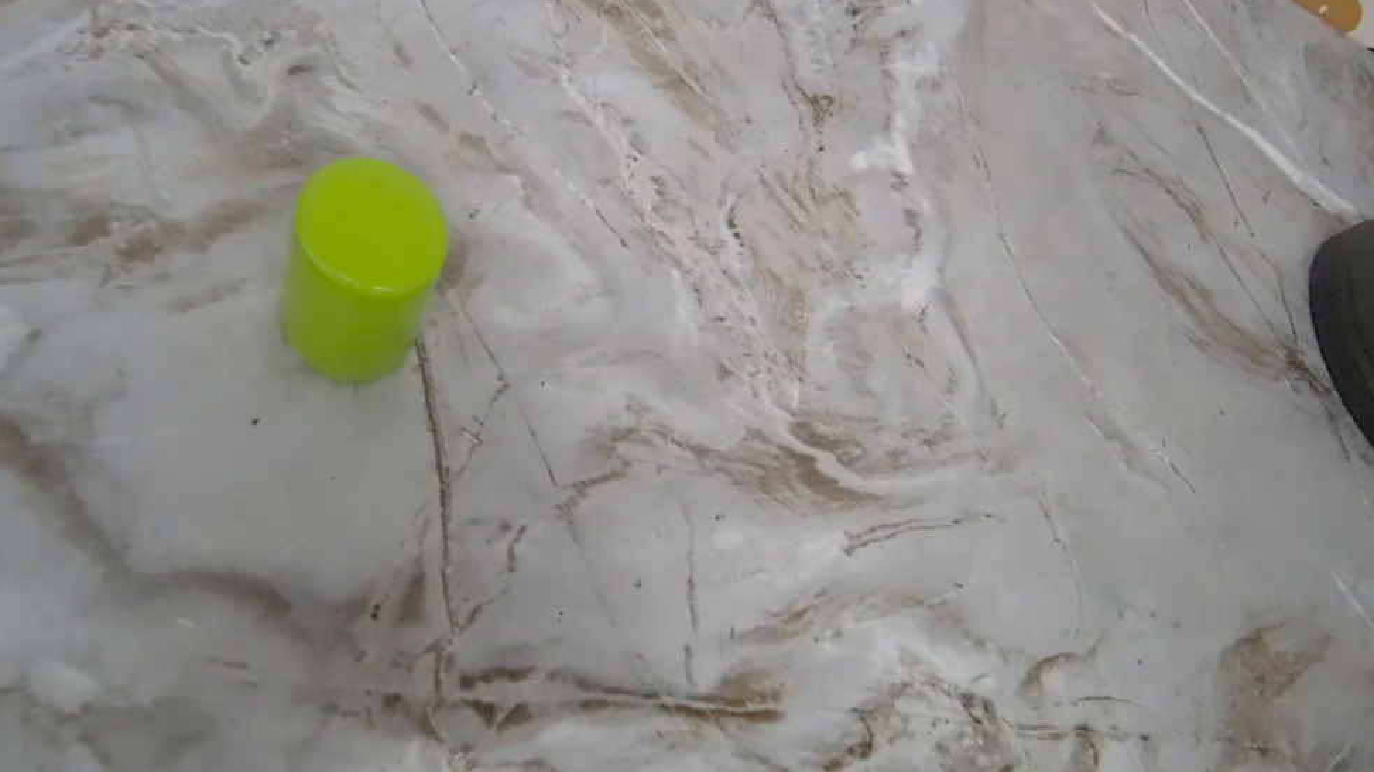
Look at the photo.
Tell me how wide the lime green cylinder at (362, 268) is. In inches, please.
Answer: approximately 1.0 inches
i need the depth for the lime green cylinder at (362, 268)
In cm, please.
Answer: approximately 18.3 centimeters
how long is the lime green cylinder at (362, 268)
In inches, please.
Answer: approximately 1.7 inches
